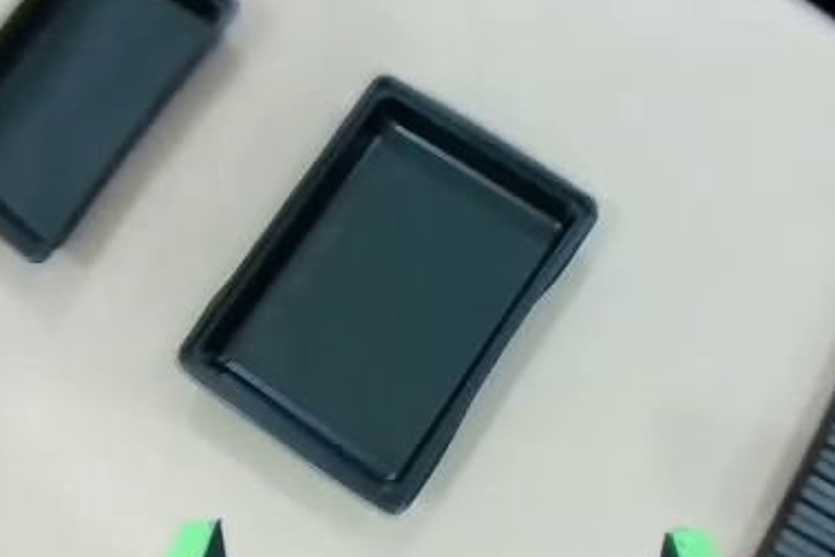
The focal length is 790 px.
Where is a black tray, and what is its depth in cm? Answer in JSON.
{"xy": [358, 330], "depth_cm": 41.4}
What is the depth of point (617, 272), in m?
0.416
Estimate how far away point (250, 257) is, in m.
0.389
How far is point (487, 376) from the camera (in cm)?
38.1
